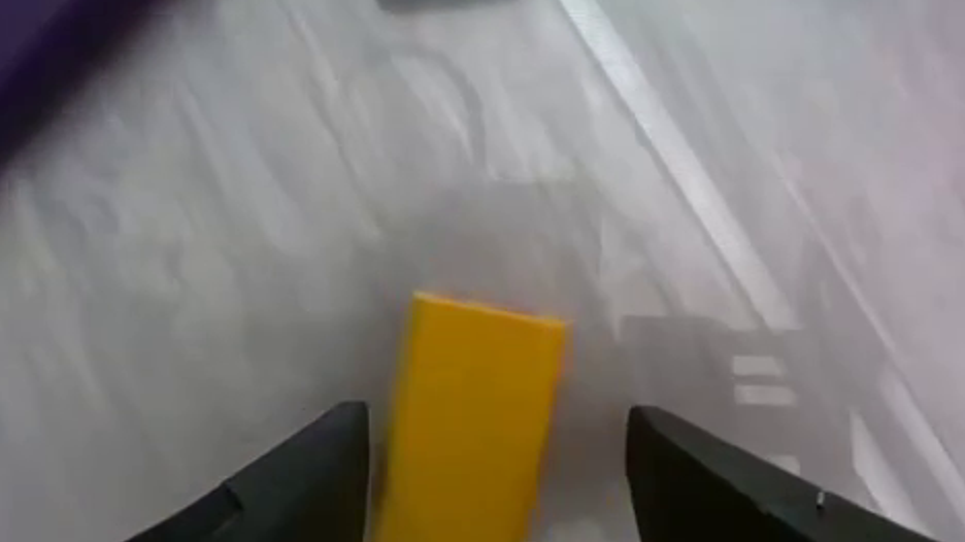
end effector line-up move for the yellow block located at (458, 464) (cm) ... left: 0.7, down: 0.1
